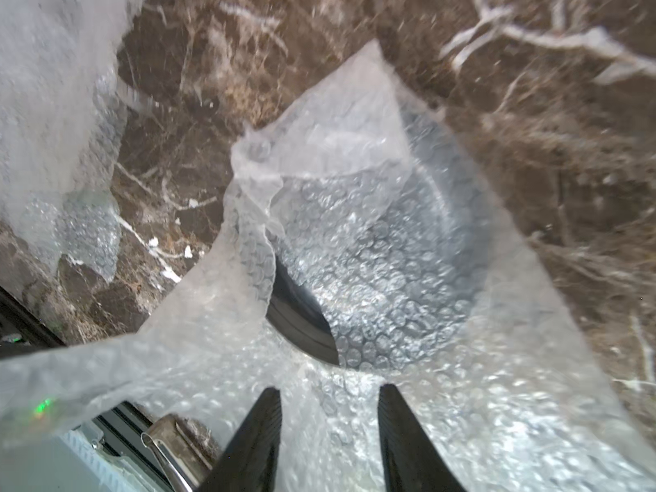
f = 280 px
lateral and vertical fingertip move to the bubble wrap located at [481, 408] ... 9 centimetres right, then 7 centimetres down
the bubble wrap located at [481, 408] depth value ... 16 centimetres
